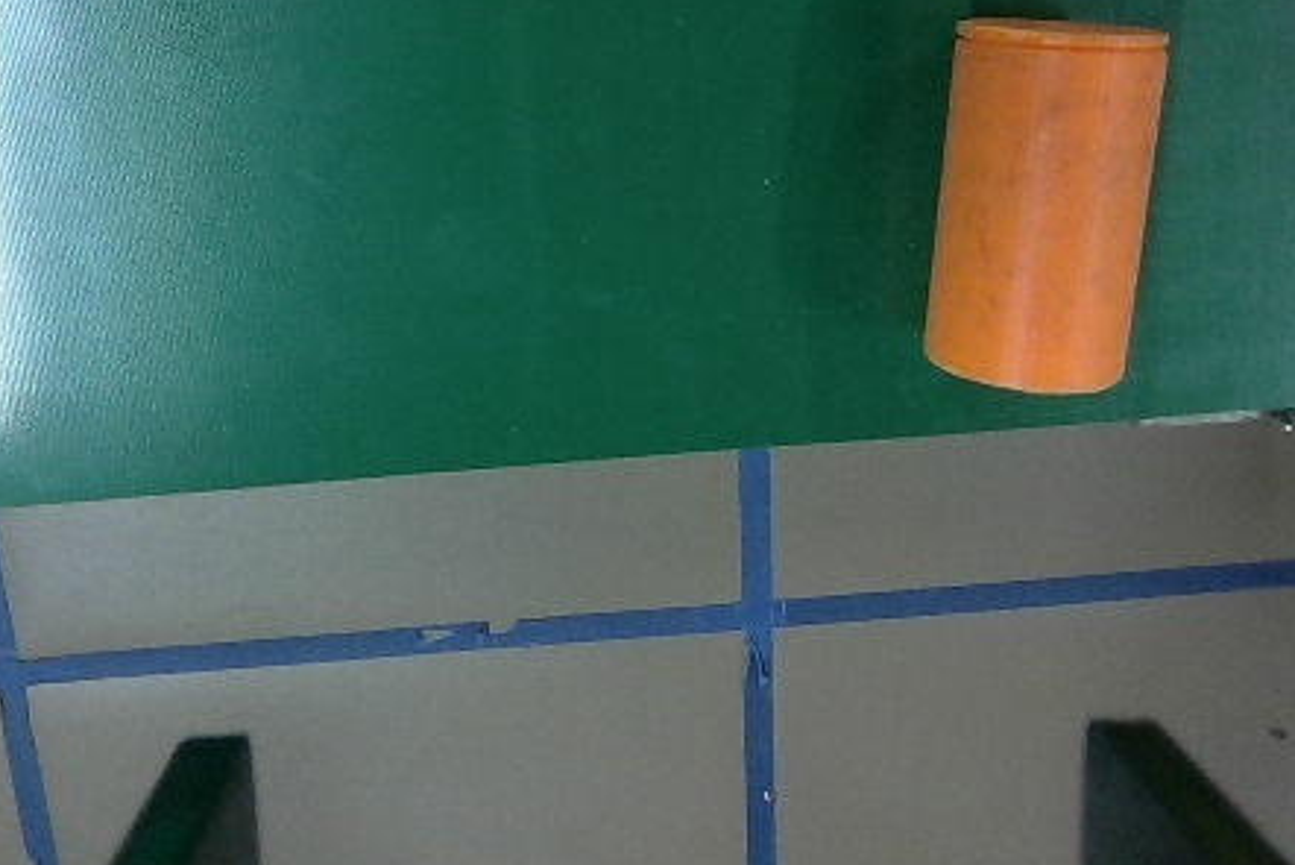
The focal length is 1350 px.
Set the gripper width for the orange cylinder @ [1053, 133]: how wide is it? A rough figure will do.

approx. 4 cm

